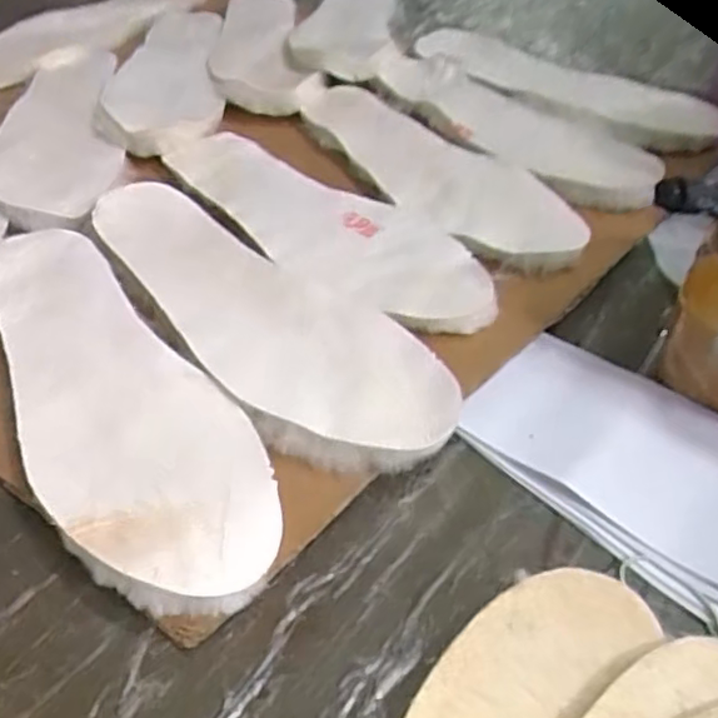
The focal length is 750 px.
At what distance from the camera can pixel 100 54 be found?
2.163 feet

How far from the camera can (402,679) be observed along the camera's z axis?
0.293 metres

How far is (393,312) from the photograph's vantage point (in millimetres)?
411

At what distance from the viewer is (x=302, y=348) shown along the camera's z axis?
396 millimetres

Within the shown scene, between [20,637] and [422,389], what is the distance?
0.203 meters

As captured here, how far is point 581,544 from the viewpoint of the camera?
33.9 cm

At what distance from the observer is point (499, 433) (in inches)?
14.86

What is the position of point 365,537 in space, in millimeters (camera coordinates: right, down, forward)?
(3, 81, 342)

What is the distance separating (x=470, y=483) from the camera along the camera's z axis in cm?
36.4

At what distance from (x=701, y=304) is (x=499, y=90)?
0.307 metres

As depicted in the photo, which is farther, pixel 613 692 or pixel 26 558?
pixel 26 558

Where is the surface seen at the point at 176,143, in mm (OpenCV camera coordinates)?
(-131, -155, 543)

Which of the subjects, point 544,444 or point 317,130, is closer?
point 544,444

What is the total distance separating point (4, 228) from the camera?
0.472m

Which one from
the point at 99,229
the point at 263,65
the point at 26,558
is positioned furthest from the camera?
the point at 263,65

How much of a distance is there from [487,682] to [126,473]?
0.572ft

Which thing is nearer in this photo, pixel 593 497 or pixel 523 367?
pixel 593 497

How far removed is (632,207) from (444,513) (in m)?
0.274

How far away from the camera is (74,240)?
1.528 feet

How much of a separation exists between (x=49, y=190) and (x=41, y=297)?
113mm

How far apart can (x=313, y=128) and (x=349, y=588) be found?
1.209 feet

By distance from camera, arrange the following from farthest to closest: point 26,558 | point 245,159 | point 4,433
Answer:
point 245,159
point 4,433
point 26,558

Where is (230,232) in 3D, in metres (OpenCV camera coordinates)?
(-0.080, -0.079, 0.472)
